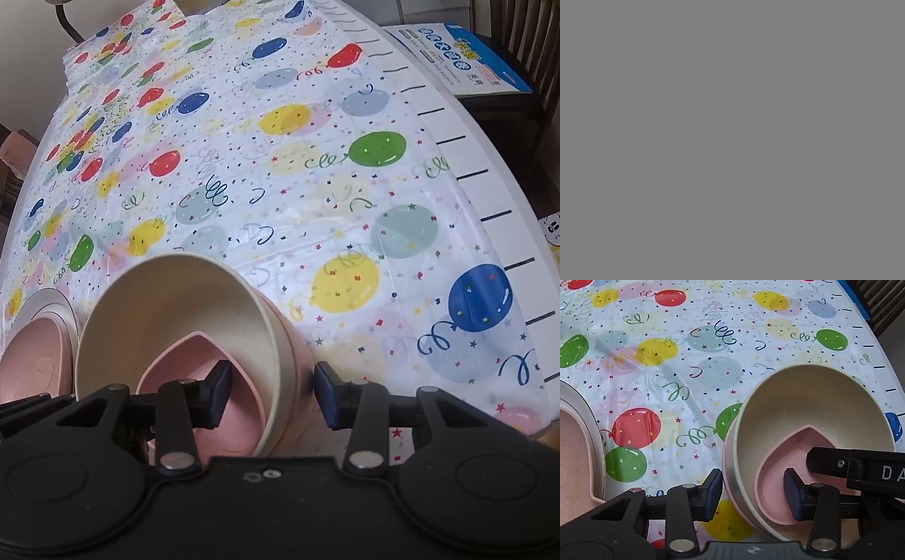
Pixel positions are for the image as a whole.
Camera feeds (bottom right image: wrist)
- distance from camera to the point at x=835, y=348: 29.4 cm
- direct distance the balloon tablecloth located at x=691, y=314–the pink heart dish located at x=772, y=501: 24.5 cm
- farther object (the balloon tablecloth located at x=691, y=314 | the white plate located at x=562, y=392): the balloon tablecloth
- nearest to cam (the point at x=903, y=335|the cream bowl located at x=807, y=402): the cream bowl located at x=807, y=402
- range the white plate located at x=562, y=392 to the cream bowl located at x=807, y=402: 22.1 cm
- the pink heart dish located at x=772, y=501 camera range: 14.4 cm
